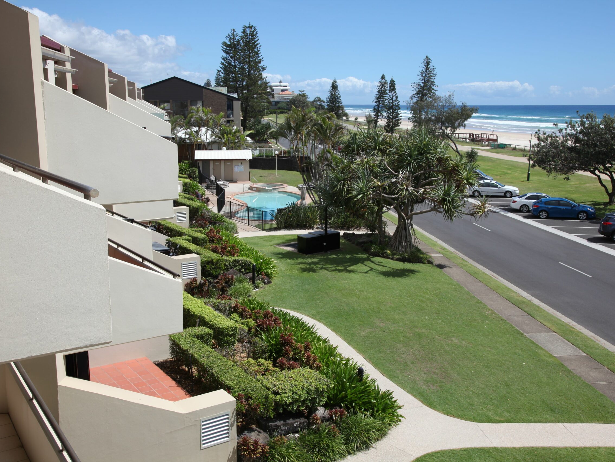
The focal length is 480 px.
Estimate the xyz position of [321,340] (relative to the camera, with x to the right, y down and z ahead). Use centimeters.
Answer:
(38, 288, 1271)

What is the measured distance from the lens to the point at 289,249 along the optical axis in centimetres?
2429

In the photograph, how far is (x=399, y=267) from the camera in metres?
22.1

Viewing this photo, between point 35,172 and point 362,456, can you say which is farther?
point 362,456

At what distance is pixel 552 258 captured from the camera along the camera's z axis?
2499cm

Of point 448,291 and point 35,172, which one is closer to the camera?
point 35,172

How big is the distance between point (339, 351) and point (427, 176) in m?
13.5

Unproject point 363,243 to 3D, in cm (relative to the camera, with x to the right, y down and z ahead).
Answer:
(298, 65, 2590)

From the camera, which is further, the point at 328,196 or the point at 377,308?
the point at 328,196

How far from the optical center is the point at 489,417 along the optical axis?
10591mm

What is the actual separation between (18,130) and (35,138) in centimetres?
36

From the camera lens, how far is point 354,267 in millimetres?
21645

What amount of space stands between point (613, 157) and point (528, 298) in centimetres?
2417

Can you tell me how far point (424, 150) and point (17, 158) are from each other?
19.1 metres

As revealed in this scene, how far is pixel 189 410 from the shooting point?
7.64 metres

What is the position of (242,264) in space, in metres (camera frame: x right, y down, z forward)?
(-2.39, 1.22, 17.76)

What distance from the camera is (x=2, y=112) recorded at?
21.8ft

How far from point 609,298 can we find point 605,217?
12.2 metres

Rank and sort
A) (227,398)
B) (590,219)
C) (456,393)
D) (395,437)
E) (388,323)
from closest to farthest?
(227,398) → (395,437) → (456,393) → (388,323) → (590,219)

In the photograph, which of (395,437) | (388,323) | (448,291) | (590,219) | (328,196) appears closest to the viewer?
(395,437)

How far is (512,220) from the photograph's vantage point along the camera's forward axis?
35.2 meters

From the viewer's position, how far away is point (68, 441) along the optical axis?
21.2ft

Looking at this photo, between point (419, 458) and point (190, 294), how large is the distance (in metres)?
9.08
